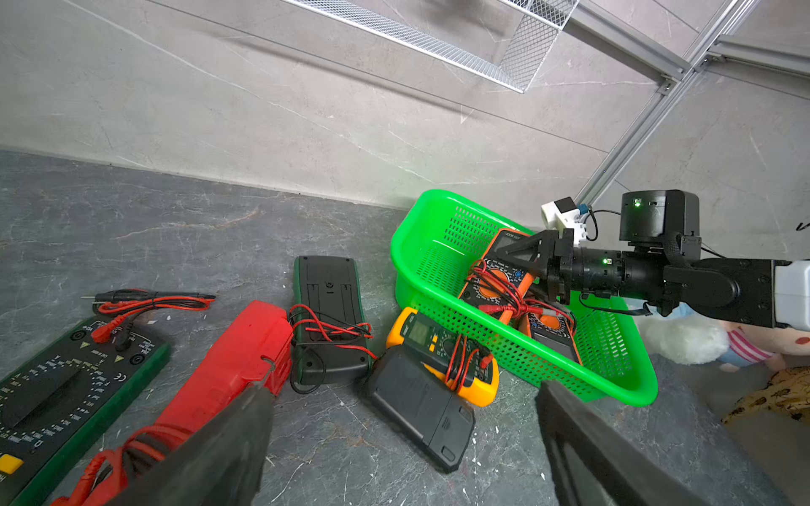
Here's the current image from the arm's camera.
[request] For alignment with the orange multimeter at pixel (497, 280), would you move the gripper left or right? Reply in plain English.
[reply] To reach the orange multimeter at pixel (497, 280), the hand has to go right.
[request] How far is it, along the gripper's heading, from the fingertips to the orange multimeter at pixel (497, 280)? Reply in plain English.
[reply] Counting only the direction the gripper points, the orange multimeter at pixel (497, 280) is ahead of the jaw tips by 288 millimeters.
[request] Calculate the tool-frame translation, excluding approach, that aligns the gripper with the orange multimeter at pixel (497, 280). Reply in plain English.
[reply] In the gripper's frame, pointing the fingers straight at the orange multimeter at pixel (497, 280) calls for a shift of 138 millimeters right and 148 millimeters down.
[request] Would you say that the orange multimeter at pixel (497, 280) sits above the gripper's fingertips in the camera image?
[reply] Yes.
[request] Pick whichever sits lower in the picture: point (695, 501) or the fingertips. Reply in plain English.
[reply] Point (695, 501) is lower in the picture.
